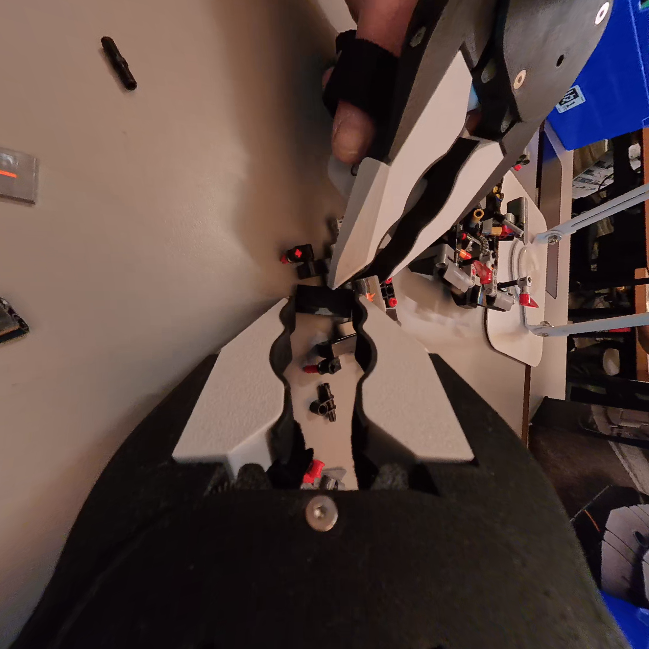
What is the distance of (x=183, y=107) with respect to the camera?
12.6cm

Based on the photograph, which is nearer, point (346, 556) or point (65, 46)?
point (346, 556)

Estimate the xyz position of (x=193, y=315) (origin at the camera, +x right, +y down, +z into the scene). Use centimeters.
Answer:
(-6.1, -0.4, 12.6)

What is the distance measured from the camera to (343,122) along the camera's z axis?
123mm

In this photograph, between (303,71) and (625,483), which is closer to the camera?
(303,71)

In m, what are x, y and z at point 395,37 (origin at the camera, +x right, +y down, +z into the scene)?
(0.028, -0.112, 0.106)

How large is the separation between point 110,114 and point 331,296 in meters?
0.122

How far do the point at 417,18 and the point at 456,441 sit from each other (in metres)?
0.133

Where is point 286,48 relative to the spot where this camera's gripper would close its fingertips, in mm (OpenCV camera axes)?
(-23, -147, 8)

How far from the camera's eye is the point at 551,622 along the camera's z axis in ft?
0.126

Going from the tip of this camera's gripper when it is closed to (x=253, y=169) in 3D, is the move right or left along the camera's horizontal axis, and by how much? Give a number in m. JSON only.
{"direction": "left", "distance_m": 0.038}

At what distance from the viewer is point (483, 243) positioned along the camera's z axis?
9.55 inches

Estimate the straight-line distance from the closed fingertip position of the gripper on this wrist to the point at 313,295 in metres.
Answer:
0.007

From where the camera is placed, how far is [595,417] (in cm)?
33.1

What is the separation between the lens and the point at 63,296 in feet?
0.330

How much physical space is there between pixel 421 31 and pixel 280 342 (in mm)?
117

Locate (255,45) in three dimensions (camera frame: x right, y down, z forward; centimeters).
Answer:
(-3.8, -15.2, 14.9)

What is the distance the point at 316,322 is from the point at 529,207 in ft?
1.285

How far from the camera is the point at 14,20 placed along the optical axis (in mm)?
95

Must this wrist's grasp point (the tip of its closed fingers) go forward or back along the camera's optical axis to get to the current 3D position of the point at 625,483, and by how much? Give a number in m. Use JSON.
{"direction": "forward", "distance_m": 0.131}

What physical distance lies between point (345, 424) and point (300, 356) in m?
0.057

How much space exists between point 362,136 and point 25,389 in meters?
0.163

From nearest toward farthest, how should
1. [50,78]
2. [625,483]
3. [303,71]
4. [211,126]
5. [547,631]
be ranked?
[547,631] → [50,78] → [211,126] → [303,71] → [625,483]

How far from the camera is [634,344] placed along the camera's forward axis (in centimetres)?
108.3

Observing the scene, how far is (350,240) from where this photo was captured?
132 millimetres

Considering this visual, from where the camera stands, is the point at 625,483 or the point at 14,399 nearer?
the point at 14,399

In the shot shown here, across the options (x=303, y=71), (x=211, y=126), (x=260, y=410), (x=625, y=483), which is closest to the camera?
(x=260, y=410)
